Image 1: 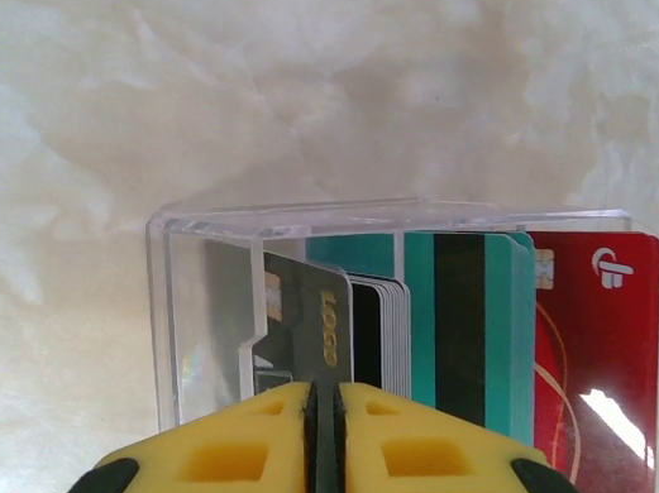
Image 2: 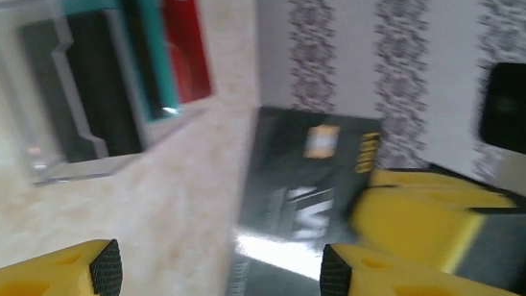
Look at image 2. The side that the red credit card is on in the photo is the left.
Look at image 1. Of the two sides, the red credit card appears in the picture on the right.
